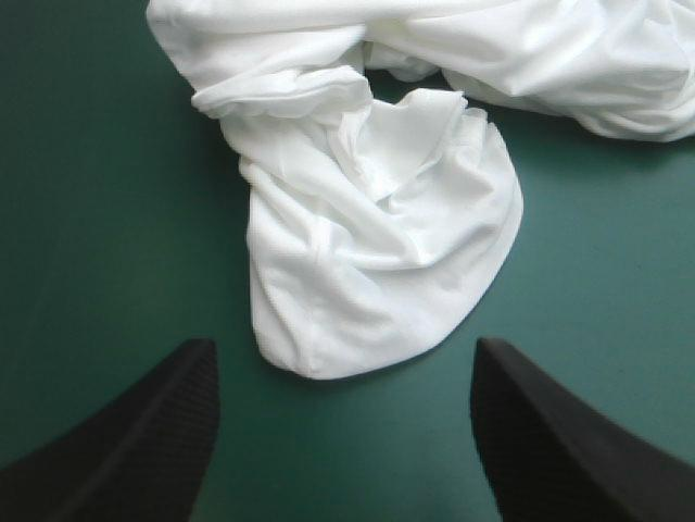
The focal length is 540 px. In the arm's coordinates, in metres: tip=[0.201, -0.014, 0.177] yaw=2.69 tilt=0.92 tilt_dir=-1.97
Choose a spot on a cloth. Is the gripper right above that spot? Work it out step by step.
Cloth: at (384, 212)
Spot straight below the gripper: (369, 461)
Error right in the picture ≈ 0.013 m
Error up in the picture ≈ 0.108 m
Picture right, in the arm's axes = (cos(yaw), sin(yaw)) = (cos(2.69), sin(2.69)) = (-0.900, 0.436)
Picture up, in the arm's axes = (-sin(yaw), cos(yaw)) = (-0.436, -0.900)
Move = error right · picture right + error up · picture up = 0.013 · (-0.900, 0.436) + 0.108 · (-0.436, -0.900) = (-0.059, -0.092) m
Target = tip + move = (0.201, -0.014) + (-0.059, -0.092) = (0.142, -0.106) m
Length of the move = √((-0.059)² + (-0.092)²) = 0.109 m
Lined up (within 0.02 m)? 0.109 ≥ 0.02, so no
